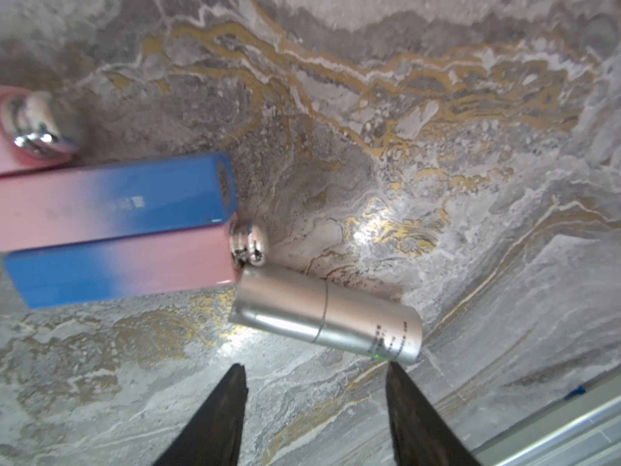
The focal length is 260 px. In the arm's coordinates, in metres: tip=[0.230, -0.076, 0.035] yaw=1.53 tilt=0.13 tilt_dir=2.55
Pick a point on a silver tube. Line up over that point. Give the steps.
Silver tube: at (287, 303)
Spot straight below the gripper: (315, 322)
Gap right in the image ≈ -0.012 m
Gap up in the image ≈ 0.025 m
Image right, in the arm's axes = (cos(yaw), sin(yaw)) = (cos(1.53), sin(1.53)) = (0.041, 0.999)
Image up, in the arm's axes = (-sin(yaw), cos(yaw)) = (-0.999, 0.041)
Move = gap right × image right + gap up × image up = -0.012 × (0.041, 0.999) + 0.025 × (-0.999, 0.041) = (-0.025, -0.011) m
New position = tip + move = (0.230, -0.076) + (-0.025, -0.011) = (0.205, -0.087) m
Length of the move = √((-0.025)² + (-0.011)²) = 0.027 m
Lined up to begin with (within 0.02 m)? 0.027 ≥ 0.02, so no
